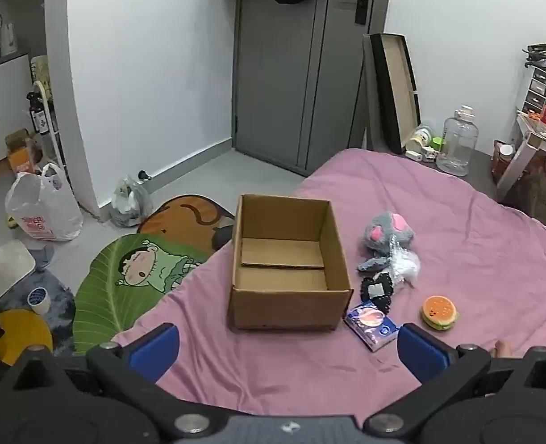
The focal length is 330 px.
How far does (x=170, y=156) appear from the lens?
155.5cm

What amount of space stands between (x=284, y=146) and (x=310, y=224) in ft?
4.02

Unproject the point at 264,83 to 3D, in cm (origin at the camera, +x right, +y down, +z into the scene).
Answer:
(-4.7, -70.9, 160.0)

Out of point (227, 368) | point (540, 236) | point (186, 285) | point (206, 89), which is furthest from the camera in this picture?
point (206, 89)

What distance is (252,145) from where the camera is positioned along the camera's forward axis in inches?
72.91

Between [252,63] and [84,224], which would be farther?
[252,63]

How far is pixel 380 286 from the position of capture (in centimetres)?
48.5

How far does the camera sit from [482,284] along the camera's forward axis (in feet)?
1.69

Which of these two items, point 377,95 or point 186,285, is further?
point 377,95

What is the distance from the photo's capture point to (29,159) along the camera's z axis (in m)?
1.41

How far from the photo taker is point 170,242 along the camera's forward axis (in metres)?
1.25

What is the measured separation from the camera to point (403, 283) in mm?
510

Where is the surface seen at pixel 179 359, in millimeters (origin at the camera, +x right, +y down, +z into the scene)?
(-122, 173, 389)

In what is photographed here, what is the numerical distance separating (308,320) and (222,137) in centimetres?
156.7

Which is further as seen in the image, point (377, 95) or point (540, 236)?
point (377, 95)

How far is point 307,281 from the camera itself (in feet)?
1.71

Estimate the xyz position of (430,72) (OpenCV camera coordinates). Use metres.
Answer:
(0.614, -0.611, 1.126)

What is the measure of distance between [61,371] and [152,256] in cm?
117.6

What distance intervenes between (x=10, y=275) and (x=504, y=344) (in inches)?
60.59

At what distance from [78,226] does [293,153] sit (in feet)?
3.64

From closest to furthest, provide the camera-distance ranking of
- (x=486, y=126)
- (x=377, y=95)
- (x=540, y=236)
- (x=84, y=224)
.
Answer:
(x=540, y=236) → (x=377, y=95) → (x=486, y=126) → (x=84, y=224)

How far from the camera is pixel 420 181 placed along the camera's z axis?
2.583 feet

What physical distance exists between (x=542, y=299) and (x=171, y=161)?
1566 mm
